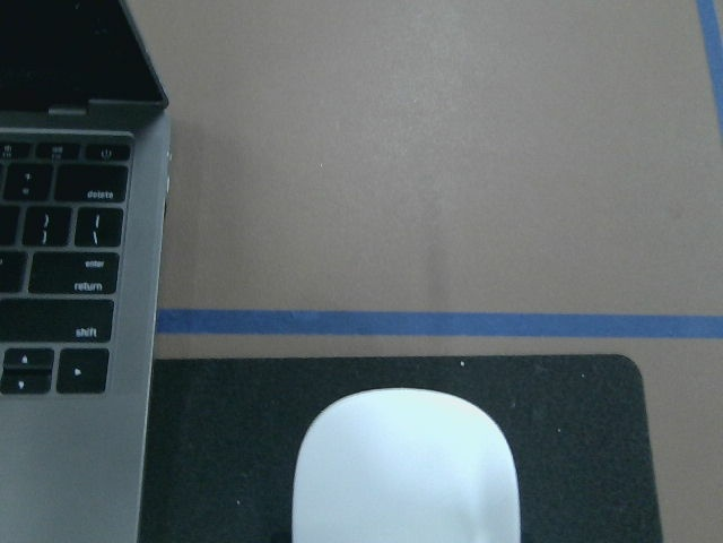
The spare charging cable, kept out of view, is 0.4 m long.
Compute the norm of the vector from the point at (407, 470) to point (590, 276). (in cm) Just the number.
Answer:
12.2
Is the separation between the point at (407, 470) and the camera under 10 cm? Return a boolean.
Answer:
false
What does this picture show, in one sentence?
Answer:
An open grey laptop with black keys sits at the left of a brown surface marked with blue tape, next to a black mat with a smooth white rounded shape over it.
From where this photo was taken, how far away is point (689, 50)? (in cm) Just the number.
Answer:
25.8
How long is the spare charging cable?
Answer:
0.4 m long
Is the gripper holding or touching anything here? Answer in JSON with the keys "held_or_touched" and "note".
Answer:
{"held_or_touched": null, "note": "No grip or contact can be made out; the bottom edge of the photo cuts off the view."}
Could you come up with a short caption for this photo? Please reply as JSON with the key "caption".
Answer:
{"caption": "A laptop beside a dark mat on a brown tabletop"}
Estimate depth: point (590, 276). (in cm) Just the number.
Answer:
22.7
